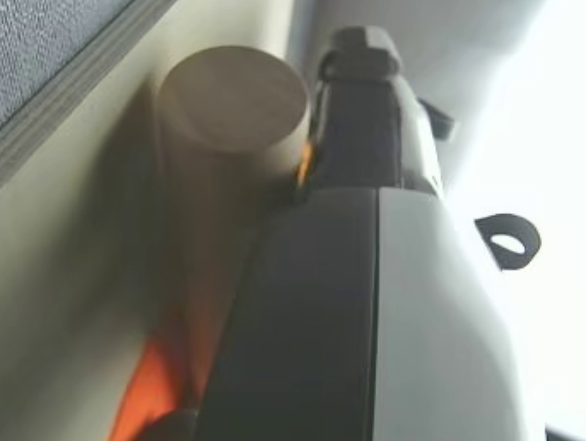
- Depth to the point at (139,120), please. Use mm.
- Depth: 99 mm.
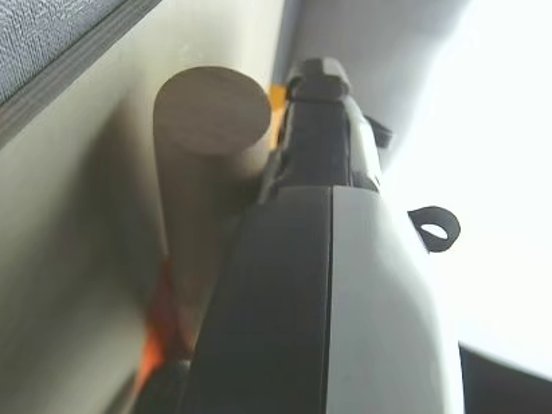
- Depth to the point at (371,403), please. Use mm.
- Depth: 53 mm.
